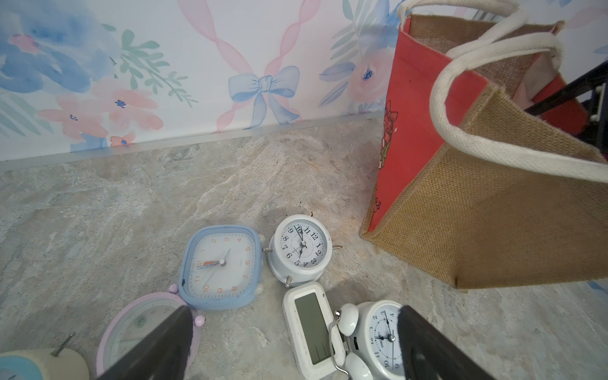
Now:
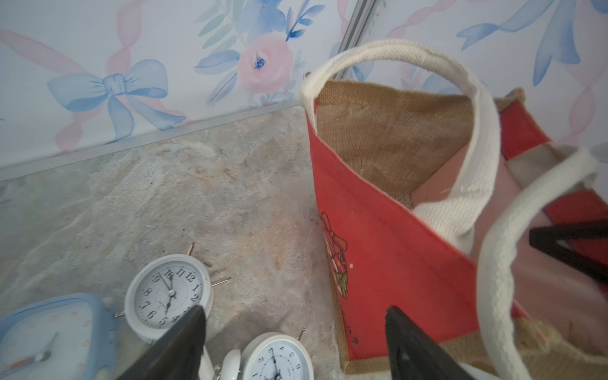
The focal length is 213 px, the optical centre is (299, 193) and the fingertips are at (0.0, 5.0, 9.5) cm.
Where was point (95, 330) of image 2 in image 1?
[256, 255]
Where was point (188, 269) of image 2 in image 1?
[312, 229]
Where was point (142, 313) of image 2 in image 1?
[283, 253]
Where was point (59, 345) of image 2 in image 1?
[231, 259]
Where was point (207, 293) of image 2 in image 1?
[330, 251]
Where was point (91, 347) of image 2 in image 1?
[254, 266]
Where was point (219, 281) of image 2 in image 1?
[334, 247]
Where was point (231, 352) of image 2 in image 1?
[347, 304]
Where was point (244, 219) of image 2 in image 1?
[347, 204]
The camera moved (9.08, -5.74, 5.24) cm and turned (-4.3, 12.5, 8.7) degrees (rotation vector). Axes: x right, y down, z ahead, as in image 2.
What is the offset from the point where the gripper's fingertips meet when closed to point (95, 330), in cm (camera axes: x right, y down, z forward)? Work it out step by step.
Same point in image 1: (256, 255)
Lens distortion: small
Without the rotation = (256, 255) rotated by (4.3, -12.5, -8.7) degrees = (216, 251)
Parallax in x = 216 - 95 = 121 px
Pixels from centre = 216 - 299 = -83 px
Depth = (focal length × move right - pixels from centre × move ahead) / parallax = (213 × 9.08 - (-83) × 5.24) / 121 = (1934.04 - (-434.92)) / 121 = 2368.96 / 121 = 19.6 cm
Right of the camera ≈ -18.9 cm
Down from the camera ≈ 11.9 cm
Offset = (right, down, depth) - fingertips = (-18.9, 11.9, 19.6) - (0.0, 5.0, 9.5) = (-18.9, 6.9, 10.1) cm
Between the fingers? no
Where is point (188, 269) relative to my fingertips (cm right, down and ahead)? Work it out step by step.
Same point in image 1: (312, 229)
Lens distortion: small
Without the rotation = (312, 229) rotated by (4.3, -12.5, -8.7) degrees = (270, 214)
Parallax in x = 270 - 188 = 82 px
Pixels from centre = 270 - 299 = -29 px
Depth = (focal length × move right - pixels from centre × move ahead) / parallax = (213 × 9.08 - (-29) × 5.24) / 82 = (1934.04 - (-151.96)) / 82 = 2086 / 82 = 25.4 cm
Right of the camera ≈ -13.3 cm
Down from the camera ≈ 8.5 cm
Offset = (right, down, depth) - fingertips = (-13.3, 8.5, 25.4) - (0.0, 5.0, 9.5) = (-13.3, 3.5, 15.9) cm
Between the fingers? no
